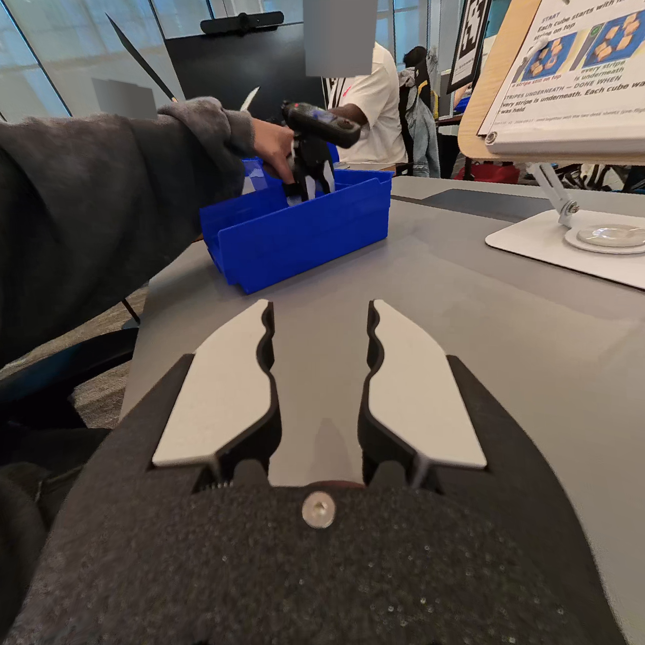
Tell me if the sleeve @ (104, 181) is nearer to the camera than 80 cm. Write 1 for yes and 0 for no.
1

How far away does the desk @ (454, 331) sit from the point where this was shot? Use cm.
It's roughly 26.1 cm from the lens.

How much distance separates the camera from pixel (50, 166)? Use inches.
Around 11.9 in.

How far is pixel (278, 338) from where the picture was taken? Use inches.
Approximately 12.1 in.

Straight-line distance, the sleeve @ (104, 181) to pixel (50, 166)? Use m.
0.047 m or so.

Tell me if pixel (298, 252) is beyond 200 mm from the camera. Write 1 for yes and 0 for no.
1

